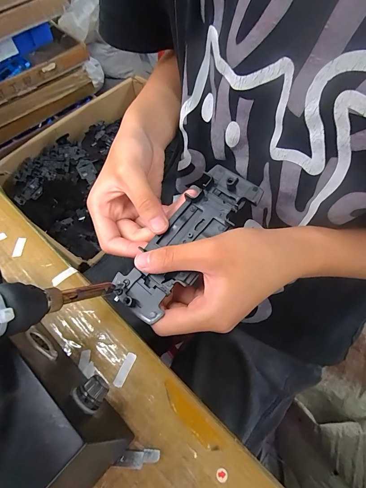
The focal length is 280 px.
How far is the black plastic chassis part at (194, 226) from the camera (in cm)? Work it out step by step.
Endpoints: (245, 179), (130, 310)
Actual size ≈ 12.8 cm
Size in the image = √((245 − 130)² + (310 − 179)²) = 174 px
Distance = focal length × actual size / size in the image = 280 × 12.8 / 174 = 20.6 cm
